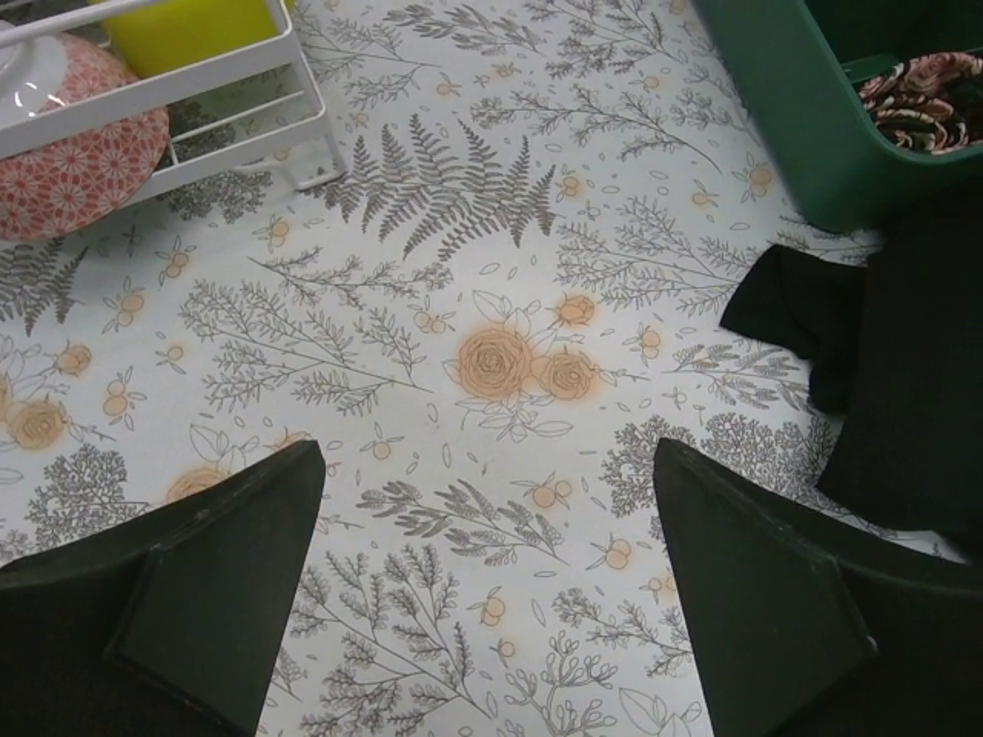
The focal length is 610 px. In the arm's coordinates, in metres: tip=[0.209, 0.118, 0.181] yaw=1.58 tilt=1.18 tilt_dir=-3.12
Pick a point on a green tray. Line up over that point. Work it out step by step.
Green tray: pixel (830, 108)
Going straight down, the gripper lands at: (496, 511)
Error right in the image ~ 0.168 m
Error up in the image ~ 0.192 m
Image right, in the arm's axes = (cos(yaw), sin(yaw)) = (cos(1.58), sin(1.58)) = (-0.009, 1.000)
Image up, in the arm's axes = (-sin(yaw), cos(yaw)) = (-1.000, -0.009)
Move = error right * image right + error up * image up = 0.168 * (-0.009, 1.000) + 0.192 * (-1.000, -0.009) = (-0.194, 0.166) m
Goal = tip + move = (0.209, 0.118) + (-0.194, 0.166) = (0.015, 0.284) m
Distance to move = sqrt((-0.194)**2 + 0.166**2) = 0.255 m
Lined up before the move (within 0.02 m)? 0.255 >= 0.02, so no
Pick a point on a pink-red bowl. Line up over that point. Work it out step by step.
Pink-red bowl: pixel (72, 143)
Going straight down, the gripper lands at: (496, 511)
Error right in the image ~ -0.192 m
Error up in the image ~ 0.154 m
Image right, in the arm's axes = (cos(yaw), sin(yaw)) = (cos(1.58), sin(1.58)) = (-0.009, 1.000)
Image up, in the arm's axes = (-sin(yaw), cos(yaw)) = (-1.000, -0.009)
Move = error right * image right + error up * image up = -0.192 * (-0.009, 1.000) + 0.154 * (-1.000, -0.009) = (-0.152, -0.193) m
Goal = tip + move = (0.209, 0.118) + (-0.152, -0.193) = (0.057, -0.075) m
Distance to move = sqrt((-0.152)**2 + (-0.193)**2) = 0.246 m
Lined up before the move (within 0.02 m)? 0.246 >= 0.02, so no
